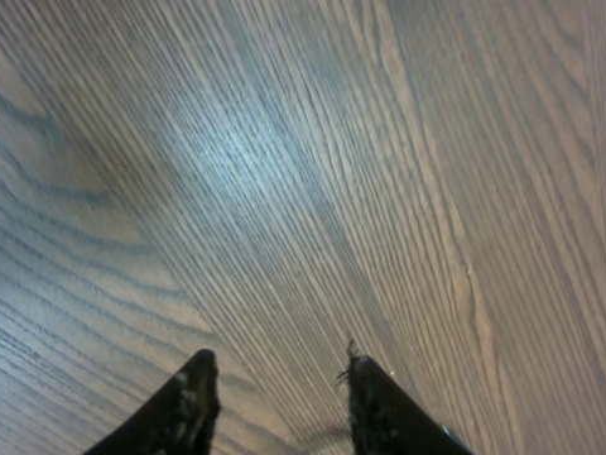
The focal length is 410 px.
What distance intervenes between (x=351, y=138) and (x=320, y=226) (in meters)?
0.051

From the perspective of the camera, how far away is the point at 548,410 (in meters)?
0.382

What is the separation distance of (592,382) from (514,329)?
0.489 feet

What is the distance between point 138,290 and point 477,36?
0.228m

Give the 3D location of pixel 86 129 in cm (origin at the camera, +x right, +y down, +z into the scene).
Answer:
(-9.2, -4.2, 17.1)

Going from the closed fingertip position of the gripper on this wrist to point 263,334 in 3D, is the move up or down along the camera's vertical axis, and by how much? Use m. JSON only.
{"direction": "down", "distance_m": 0.028}

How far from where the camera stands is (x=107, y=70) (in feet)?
0.549

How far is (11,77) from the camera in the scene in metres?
0.156

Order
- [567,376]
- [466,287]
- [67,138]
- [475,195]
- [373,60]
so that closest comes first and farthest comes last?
[67,138] < [373,60] < [475,195] < [466,287] < [567,376]

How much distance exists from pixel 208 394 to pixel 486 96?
9.24 inches

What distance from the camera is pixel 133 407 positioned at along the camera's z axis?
0.220 meters

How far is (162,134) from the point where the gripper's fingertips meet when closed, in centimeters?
13.1

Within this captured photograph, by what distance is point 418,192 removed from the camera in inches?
9.78

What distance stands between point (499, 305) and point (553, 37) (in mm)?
182

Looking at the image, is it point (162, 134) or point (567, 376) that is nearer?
point (162, 134)

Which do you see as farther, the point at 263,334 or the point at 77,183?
the point at 263,334

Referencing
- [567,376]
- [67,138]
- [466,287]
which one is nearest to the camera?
[67,138]

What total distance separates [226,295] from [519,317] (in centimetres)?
23.6

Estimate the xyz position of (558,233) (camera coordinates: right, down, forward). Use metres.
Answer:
(0.190, 0.004, 0.309)

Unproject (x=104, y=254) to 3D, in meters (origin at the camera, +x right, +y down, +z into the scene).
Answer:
(-0.094, 0.013, 0.189)

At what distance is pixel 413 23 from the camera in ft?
0.701

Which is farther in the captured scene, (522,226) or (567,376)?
(567,376)

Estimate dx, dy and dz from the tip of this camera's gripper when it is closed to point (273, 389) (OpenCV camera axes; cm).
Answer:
(-1.4, 6.6, 15.8)

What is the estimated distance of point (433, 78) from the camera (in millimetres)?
228

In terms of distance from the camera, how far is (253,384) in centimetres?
24.6

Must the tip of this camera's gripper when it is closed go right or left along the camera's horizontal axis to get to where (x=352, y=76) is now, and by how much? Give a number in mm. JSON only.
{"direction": "right", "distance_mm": 29}

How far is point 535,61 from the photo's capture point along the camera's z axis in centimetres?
25.2
